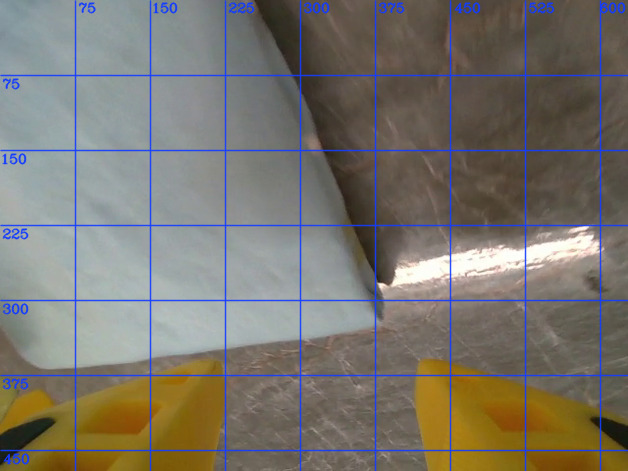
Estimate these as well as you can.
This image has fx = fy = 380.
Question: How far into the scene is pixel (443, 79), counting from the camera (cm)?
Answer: 9.4

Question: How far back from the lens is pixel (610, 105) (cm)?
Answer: 8.5

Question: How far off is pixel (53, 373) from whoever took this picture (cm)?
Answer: 27.7

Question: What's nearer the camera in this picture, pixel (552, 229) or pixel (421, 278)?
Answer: pixel (552, 229)

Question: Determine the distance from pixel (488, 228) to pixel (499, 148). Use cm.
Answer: 2.3

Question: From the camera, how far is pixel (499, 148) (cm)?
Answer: 9.8

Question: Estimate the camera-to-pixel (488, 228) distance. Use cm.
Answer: 10.9

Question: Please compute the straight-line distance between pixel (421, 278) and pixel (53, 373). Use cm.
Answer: 28.7

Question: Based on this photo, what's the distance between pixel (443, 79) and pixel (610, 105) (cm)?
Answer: 3.7

